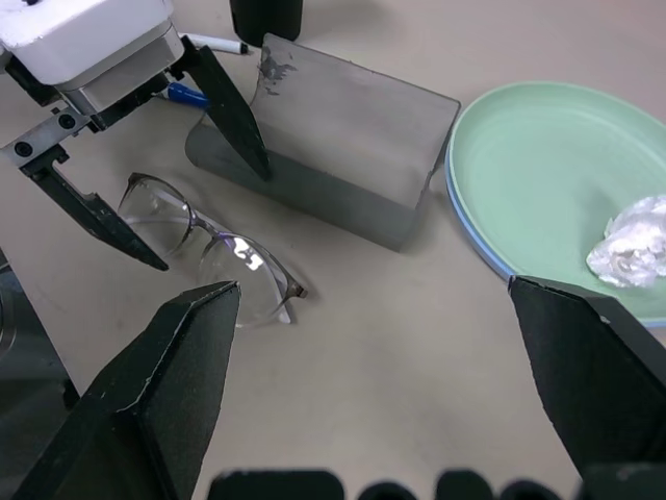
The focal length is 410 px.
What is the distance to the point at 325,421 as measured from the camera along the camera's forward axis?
0.198 m

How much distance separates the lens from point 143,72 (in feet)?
0.406

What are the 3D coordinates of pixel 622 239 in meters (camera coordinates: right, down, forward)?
(0.158, -0.005, 0.217)

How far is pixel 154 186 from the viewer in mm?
227

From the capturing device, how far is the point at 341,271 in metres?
0.235

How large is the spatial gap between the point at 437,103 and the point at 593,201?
0.402 feet

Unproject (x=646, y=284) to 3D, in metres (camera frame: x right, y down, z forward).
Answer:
(0.167, 0.019, 0.212)

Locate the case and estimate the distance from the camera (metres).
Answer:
[344,152], 0.253 metres

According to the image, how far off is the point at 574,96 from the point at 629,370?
29.2cm

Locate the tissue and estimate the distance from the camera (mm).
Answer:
(630, 250), 215 mm

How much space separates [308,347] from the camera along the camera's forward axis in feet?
0.702

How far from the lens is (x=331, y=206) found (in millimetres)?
242

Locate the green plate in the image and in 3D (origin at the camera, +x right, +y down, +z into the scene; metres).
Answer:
(541, 178), at (0.144, -0.048, 0.274)

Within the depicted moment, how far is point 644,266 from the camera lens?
0.212 meters

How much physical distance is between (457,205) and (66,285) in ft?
0.720

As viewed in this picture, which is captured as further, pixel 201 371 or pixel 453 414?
pixel 453 414

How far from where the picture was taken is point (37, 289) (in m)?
0.215

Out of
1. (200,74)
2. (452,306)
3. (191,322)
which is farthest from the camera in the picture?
(452,306)

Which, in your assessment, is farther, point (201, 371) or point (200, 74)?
point (200, 74)
